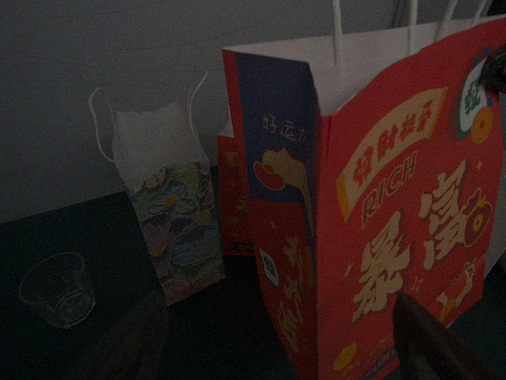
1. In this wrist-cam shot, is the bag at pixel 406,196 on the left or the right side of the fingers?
Right.
